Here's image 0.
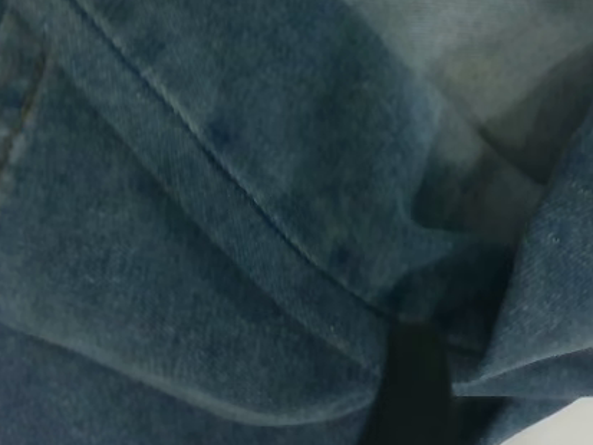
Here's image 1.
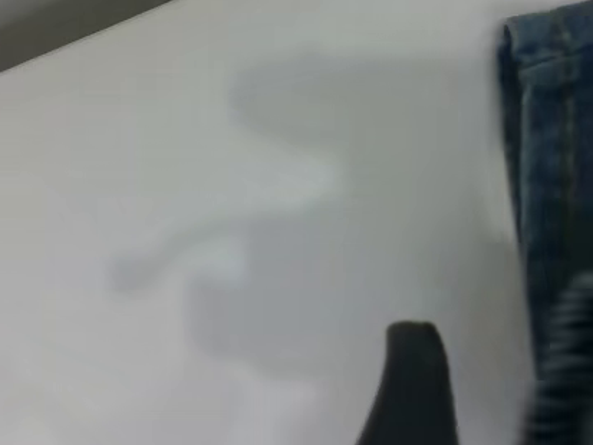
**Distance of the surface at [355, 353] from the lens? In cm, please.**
32.7 centimeters

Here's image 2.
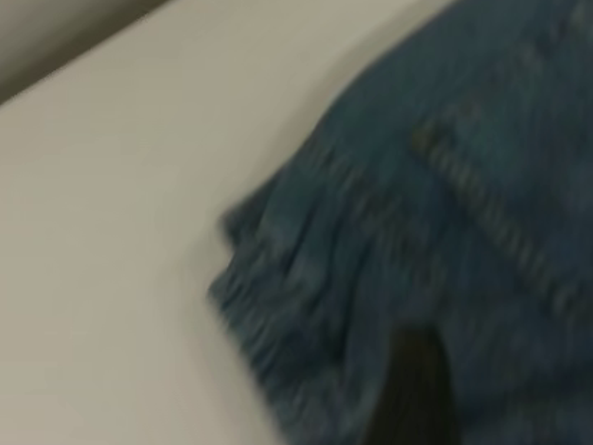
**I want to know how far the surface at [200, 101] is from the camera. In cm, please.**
51.3 centimeters

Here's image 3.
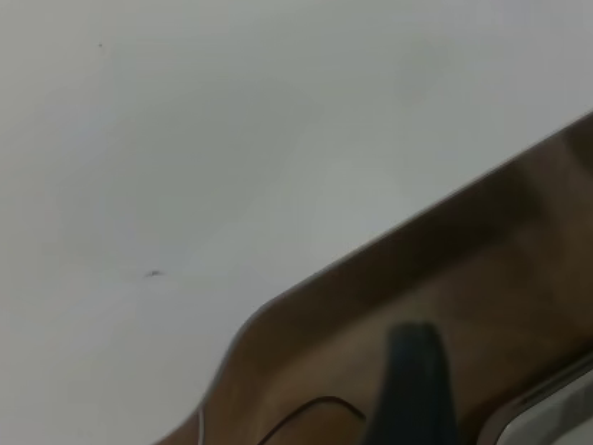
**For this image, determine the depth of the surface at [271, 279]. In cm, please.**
36.8 centimeters

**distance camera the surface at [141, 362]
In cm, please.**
36.2 centimeters

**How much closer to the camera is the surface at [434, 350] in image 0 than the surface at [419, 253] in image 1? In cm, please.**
20.9 centimeters

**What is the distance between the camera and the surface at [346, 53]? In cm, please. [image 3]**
39.9 centimeters

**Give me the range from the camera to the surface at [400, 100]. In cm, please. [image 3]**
38.9 centimeters

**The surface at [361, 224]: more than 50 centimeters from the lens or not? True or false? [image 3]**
false

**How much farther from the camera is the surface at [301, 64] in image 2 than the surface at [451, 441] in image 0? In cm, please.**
40.7 centimeters

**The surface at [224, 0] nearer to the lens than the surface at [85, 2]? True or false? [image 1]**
true

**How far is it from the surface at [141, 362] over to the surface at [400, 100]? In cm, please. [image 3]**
15.8 centimeters

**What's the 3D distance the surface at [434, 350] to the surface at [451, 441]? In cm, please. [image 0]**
1.9 centimeters

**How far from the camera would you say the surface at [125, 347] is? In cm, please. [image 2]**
49.8 centimeters

